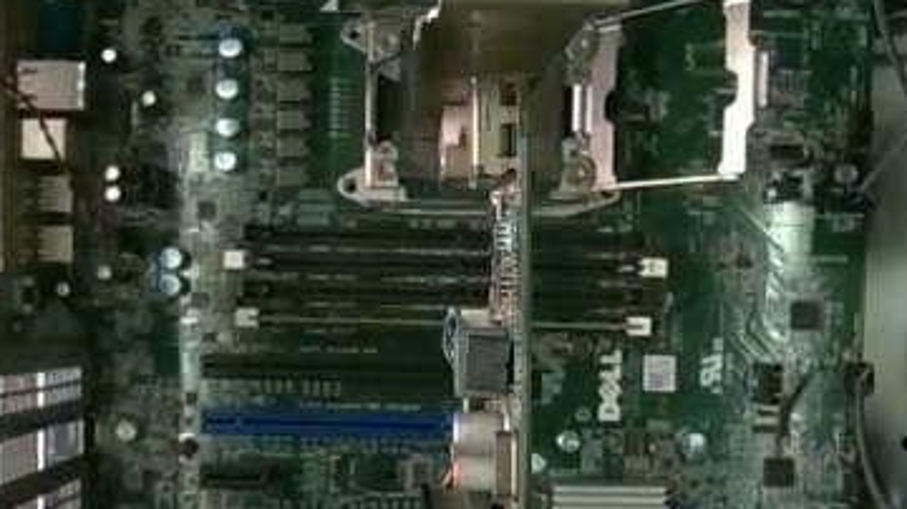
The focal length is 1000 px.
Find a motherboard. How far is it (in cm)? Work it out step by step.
Position in the image: (563, 293)
Opposite edges: (43, 292), (862, 266)
Span in pixels = √((862 - 43)² + (292 - 266)²) = 819 px
Physical span ≈ 30.0 cm
Distance from the camera = focal length × physical span / span in pixels = 1000 × 30.0 / 819 = 36.6 cm
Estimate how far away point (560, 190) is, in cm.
36.4
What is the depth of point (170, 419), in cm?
37.2
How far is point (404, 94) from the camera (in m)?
0.363
